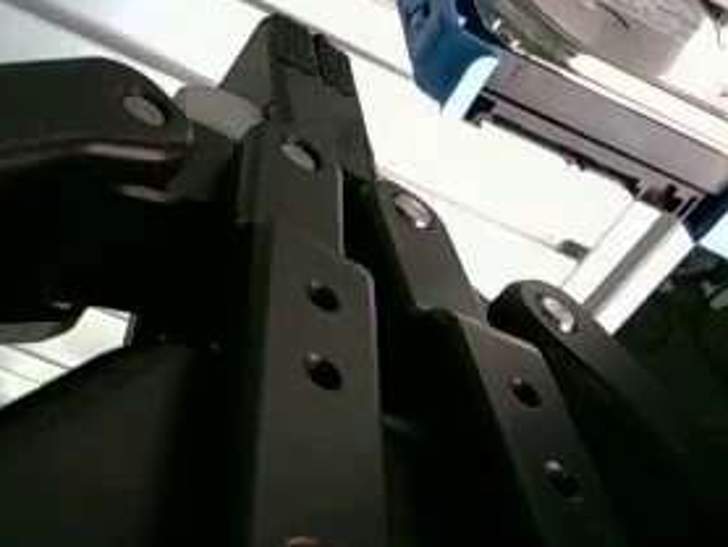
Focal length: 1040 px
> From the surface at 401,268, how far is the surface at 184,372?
approximately 3.6 cm
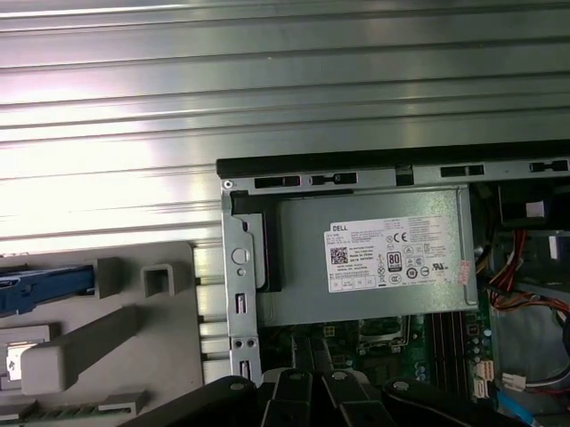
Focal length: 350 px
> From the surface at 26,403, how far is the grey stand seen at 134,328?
approximately 13.2 cm
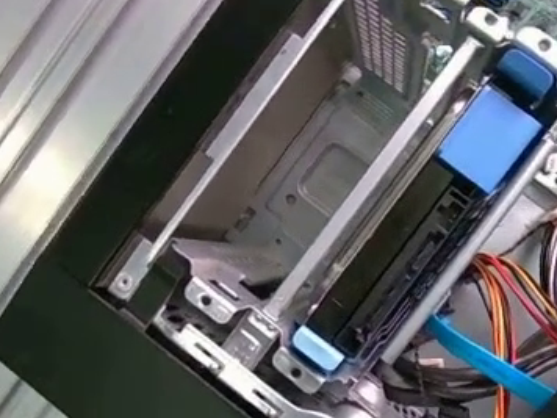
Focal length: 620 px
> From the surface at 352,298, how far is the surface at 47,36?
approximately 28.5 cm
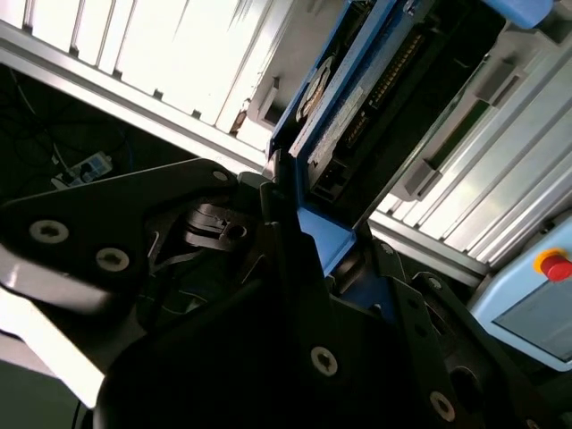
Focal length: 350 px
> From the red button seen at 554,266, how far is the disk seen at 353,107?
approximately 39.1 cm
